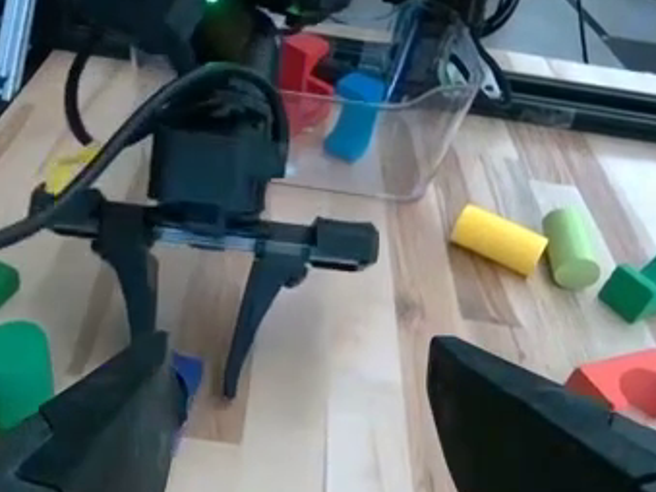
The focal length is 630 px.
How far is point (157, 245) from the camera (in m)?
0.42
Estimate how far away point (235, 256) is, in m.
0.42
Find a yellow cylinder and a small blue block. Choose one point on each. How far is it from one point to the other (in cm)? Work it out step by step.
Yellow cylinder: pixel (486, 235), depth ≈ 44.2 cm
Small blue block: pixel (349, 140), depth ≈ 45.6 cm
Offset in the image plane ≈ 11.7 cm
Depth offset = 45.6 - 44.2 = 1.4 cm
Total distance = √(offset in the image plane² + depth offset²) = √(11.7² + 1.4²) = 11.8 cm
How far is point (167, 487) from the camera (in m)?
0.30
